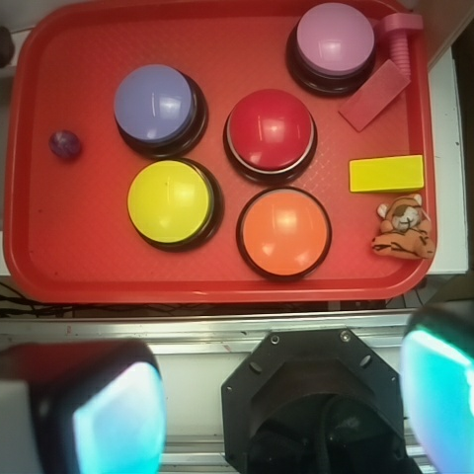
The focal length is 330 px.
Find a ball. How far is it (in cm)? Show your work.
Position in the image: (66, 144)
Opposite edges: (50, 137), (80, 152)
Size in the image = √((80 - 50)² + (152 - 137)²) = 34 px
True size ≈ 2.9 cm
Depth = focal length × true size / size in the image = 330 × 2.9 / 34 = 28.1 cm
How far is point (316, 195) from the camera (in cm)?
30.7
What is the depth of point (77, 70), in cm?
31.2
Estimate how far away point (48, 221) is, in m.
0.302
